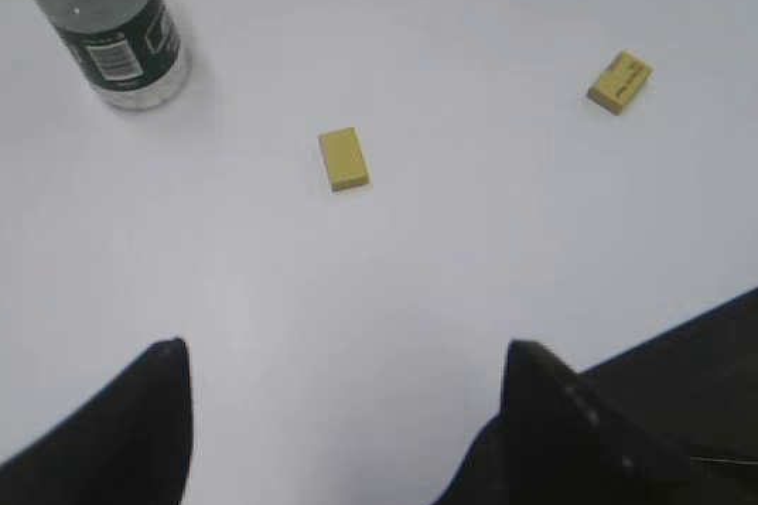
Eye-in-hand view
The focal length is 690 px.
the yellow eraser at 628,72 range from camera - 0.40 m
in-plane offset from the gripper's centerline to the yellow eraser at 628,72 - 0.17 m to the right; 0.00 m up
